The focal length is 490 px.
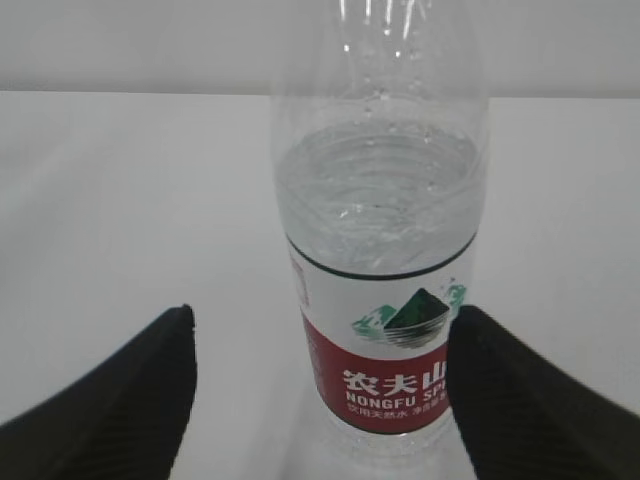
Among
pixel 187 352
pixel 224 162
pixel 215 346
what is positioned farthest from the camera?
pixel 224 162

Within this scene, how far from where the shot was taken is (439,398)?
191mm

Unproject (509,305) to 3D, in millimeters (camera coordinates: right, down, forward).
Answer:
(105, 47, 278)

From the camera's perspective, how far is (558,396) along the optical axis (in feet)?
0.256

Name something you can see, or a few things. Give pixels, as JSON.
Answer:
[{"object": "water", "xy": [379, 191]}]

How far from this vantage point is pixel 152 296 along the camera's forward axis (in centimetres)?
31.2

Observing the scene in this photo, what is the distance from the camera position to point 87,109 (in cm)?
53.2

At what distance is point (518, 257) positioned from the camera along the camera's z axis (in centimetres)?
30.5

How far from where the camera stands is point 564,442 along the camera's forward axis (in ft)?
0.232

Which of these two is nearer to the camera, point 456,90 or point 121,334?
point 121,334

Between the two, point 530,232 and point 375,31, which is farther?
point 375,31

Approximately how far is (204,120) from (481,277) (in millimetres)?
314

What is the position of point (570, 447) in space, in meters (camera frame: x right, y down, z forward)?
(0.035, 0.032, 0.069)

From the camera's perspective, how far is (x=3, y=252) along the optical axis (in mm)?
361

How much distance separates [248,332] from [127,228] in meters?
0.147

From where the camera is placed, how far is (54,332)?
11.70 inches

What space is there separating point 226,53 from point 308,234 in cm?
42.2

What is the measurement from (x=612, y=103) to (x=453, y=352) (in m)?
0.411
